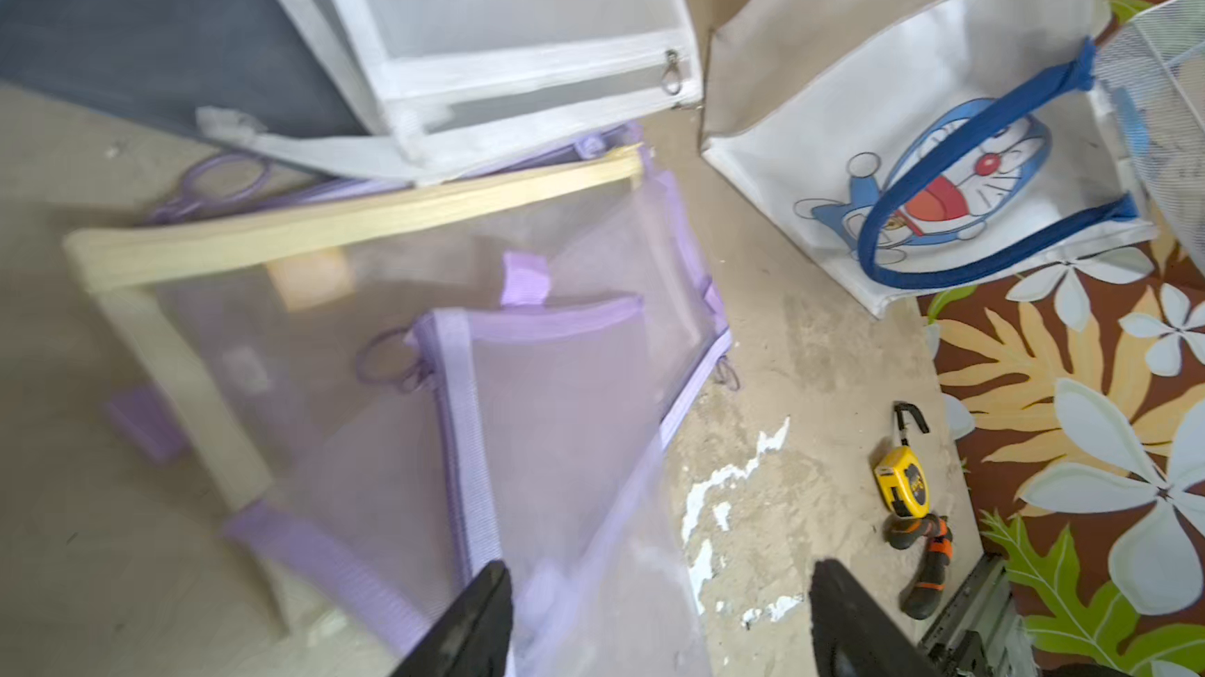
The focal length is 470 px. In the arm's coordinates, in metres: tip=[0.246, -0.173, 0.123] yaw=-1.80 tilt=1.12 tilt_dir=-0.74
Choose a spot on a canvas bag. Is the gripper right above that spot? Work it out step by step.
Canvas bag: at (911, 23)
Going straight down, the gripper lands at: (447, 575)
Offset right in the image: about 0.156 m
Offset up in the image: about 0.273 m
Image right, in the arm's axes = (cos(yaw), sin(yaw)) = (cos(-1.80), sin(-1.80)) = (-0.227, -0.974)
Image up, in the arm's axes = (-sin(yaw), cos(yaw)) = (0.974, -0.227)
Move = offset right * image right + offset up * image up = 0.156 * (-0.227, -0.974) + 0.273 * (0.974, -0.227) = (0.230, -0.214) m
New position = tip + move = (0.246, -0.173) + (0.230, -0.214) = (0.476, -0.387) m
Distance to move = sqrt(0.230^2 + (-0.214)^2) = 0.314 m
Lined up (within 0.02 m)? 0.314 >= 0.02, so no
